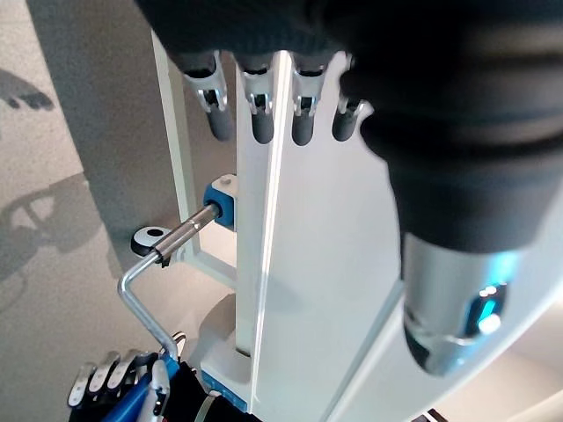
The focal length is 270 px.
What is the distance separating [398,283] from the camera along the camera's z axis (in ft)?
0.447

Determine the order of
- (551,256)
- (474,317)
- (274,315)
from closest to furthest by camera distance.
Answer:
(474,317) < (551,256) < (274,315)

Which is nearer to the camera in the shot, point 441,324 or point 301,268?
point 441,324

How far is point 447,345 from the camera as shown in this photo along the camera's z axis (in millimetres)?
77

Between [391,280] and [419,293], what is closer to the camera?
[419,293]

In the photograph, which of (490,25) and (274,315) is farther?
(274,315)

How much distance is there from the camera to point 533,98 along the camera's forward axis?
0.125 ft

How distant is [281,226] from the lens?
0.149 m

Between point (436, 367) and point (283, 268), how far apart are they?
0.307ft

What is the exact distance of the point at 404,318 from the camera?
89 millimetres

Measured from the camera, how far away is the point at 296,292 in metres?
0.170

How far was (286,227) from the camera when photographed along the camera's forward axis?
149 millimetres

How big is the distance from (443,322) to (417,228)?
0.031 metres

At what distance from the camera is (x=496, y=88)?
3.8 cm

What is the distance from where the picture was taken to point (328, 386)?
0.208m

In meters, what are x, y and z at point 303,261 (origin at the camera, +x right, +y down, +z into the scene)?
(0.008, 0.021, 0.156)

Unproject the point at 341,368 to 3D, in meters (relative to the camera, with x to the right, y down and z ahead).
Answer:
(0.036, 0.099, 0.190)

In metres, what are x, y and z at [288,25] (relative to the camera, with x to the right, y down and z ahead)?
(0.000, -0.033, 0.046)

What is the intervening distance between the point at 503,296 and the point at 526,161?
35 millimetres

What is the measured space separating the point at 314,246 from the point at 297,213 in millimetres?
21

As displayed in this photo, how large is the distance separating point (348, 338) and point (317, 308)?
2.8 centimetres

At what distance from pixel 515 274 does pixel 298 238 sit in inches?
4.08

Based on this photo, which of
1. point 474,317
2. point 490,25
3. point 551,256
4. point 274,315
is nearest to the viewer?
point 490,25
